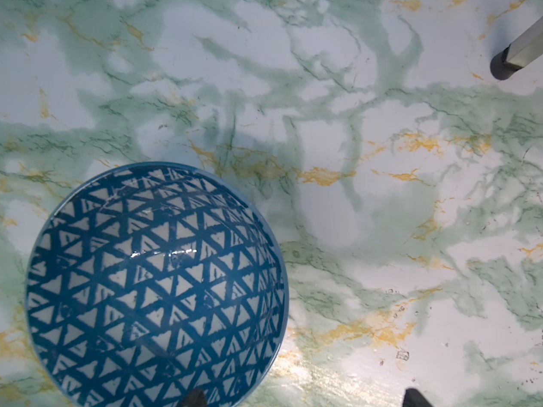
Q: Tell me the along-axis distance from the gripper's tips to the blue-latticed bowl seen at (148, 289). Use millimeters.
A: 82
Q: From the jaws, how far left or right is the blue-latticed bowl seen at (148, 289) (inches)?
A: left by 3.6
